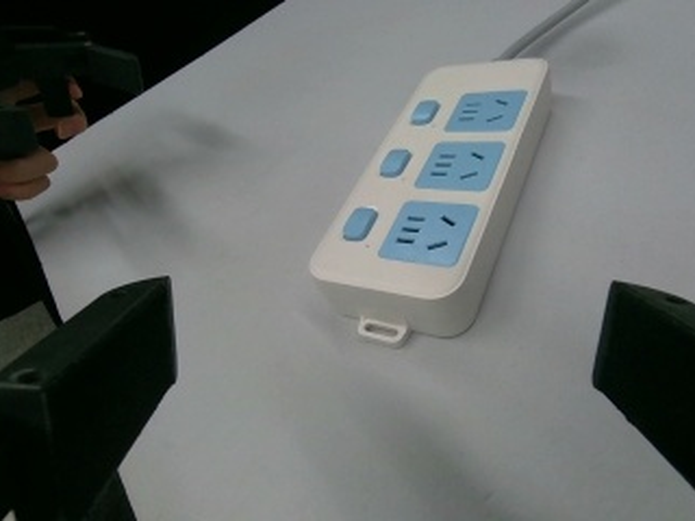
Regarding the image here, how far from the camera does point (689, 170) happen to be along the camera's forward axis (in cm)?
20.8

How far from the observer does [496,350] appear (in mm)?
184

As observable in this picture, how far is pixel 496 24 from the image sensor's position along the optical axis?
1.152ft

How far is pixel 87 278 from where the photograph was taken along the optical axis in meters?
0.316

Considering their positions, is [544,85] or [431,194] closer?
[431,194]

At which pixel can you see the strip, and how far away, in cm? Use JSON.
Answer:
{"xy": [439, 189], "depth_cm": 21.0}

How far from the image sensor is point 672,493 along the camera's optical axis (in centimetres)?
13.7

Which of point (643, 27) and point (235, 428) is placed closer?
point (235, 428)

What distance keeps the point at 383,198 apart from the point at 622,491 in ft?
0.465

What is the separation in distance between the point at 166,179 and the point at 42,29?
128 millimetres

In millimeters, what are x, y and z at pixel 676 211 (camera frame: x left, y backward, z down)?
(-135, -196, -20)

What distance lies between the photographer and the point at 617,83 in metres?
0.262

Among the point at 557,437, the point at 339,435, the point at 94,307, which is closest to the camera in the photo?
the point at 94,307

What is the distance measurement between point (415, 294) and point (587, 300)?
0.067 m

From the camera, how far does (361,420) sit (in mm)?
183

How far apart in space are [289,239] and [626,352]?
0.668 ft

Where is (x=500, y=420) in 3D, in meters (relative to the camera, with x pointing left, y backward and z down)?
(-0.053, -0.166, 0.056)

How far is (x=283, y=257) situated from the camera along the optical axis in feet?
0.859
